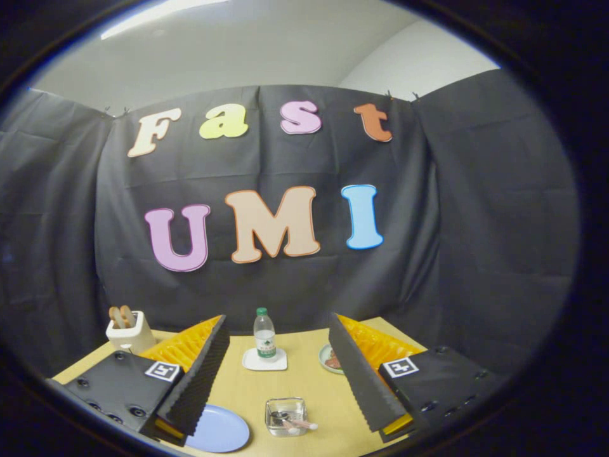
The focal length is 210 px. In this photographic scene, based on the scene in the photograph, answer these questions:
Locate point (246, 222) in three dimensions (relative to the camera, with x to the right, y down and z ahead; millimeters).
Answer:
(-219, -27, 766)

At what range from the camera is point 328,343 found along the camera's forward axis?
0.63 meters

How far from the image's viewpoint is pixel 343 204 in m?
0.84

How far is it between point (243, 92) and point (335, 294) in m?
1.18

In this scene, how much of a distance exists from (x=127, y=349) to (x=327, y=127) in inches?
48.55

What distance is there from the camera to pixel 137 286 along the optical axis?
660mm

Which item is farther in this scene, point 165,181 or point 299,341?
point 165,181

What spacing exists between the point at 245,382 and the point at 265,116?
45.64 inches

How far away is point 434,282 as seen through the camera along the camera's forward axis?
0.87m

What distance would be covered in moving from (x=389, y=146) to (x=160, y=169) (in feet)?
3.56

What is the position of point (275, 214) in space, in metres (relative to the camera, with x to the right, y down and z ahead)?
(-0.112, -0.060, 0.787)

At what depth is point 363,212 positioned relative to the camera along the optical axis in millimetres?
847

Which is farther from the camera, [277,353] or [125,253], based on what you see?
[125,253]

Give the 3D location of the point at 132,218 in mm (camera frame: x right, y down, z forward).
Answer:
(-744, -64, 677)

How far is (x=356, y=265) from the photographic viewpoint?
2.712ft

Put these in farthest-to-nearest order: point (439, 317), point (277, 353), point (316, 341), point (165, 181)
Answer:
point (439, 317) > point (165, 181) > point (316, 341) > point (277, 353)

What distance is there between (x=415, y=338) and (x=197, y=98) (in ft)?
6.09

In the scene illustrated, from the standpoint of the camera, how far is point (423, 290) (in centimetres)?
86.5

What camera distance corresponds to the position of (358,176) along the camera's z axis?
0.86 meters

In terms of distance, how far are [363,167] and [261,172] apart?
448mm

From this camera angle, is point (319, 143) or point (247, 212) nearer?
point (247, 212)

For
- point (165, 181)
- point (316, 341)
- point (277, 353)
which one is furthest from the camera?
point (165, 181)

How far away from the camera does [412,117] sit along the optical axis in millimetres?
947
